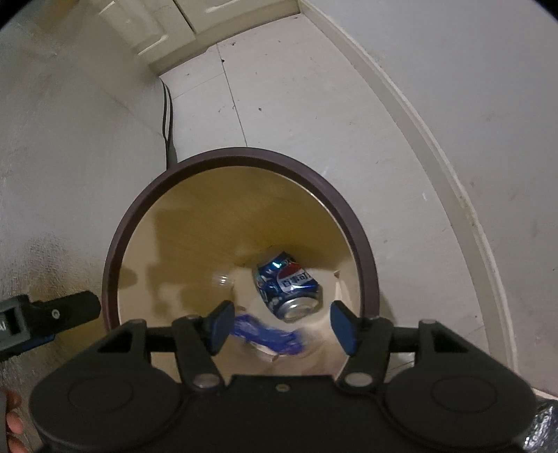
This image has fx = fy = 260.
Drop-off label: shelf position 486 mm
I need the actual distance from the surface at (x=259, y=184) to the dented blue cola can located at (x=289, y=289), not the on-screen one. No need to be exact.
7 inches
depth check: the dented blue cola can located at (x=289, y=289) beyond the surface at (x=259, y=184)? Yes or no?
yes
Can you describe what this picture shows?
A black gripper is held above a round, dark-rimmed container with a can and a purplish-blue item lying inside it.
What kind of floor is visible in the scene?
The floor is pale and looks tiled, with thin lines between the tiles.
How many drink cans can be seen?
Just one
Ranking the surface at (x=202, y=43) and the point located at (x=435, y=156) by distance from the camera, which comes out farther?
the surface at (x=202, y=43)
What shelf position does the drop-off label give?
The label gives a shelf position of 486 mm.
How far does the point located at (x=435, y=156) sit from the surface at (x=150, y=84)? No need to be exact.
28 inches
